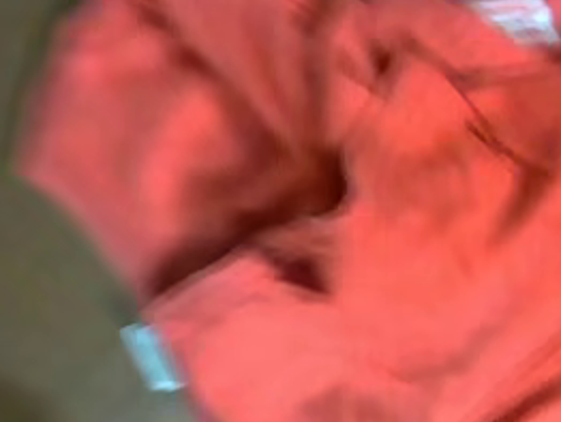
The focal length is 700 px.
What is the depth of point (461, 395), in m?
0.31
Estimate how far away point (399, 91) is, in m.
0.25
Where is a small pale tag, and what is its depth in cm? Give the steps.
Pixel: (142, 341)
Edge pixels: (133, 323), (166, 390)
Apparent span = √((166 - 133)² + (390 - 323)²) = 75 px
True span ≈ 3.5 cm
Distance from the camera = focal length · true span / apparent span = 700 · 3.5 / 75 = 32.7 cm
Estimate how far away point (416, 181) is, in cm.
27.3
